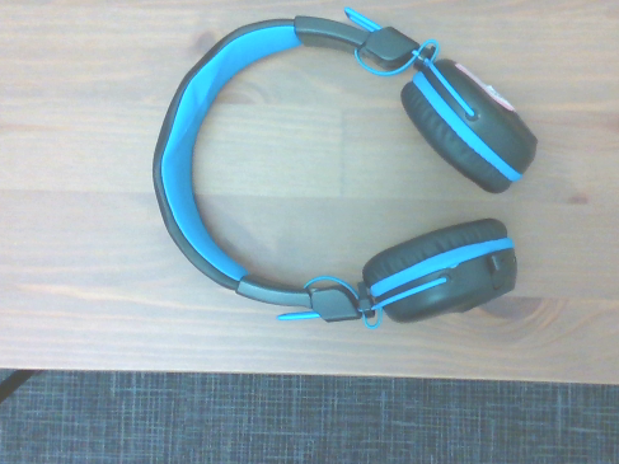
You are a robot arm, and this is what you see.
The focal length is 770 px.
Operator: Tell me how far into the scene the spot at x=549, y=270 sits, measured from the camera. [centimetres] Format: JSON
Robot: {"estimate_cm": 37.9}
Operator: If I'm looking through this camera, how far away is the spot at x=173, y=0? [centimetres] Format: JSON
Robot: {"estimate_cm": 38.4}
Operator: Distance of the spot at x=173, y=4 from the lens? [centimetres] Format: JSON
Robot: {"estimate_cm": 38.4}
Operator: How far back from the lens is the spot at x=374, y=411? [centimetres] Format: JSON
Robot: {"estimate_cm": 112.2}
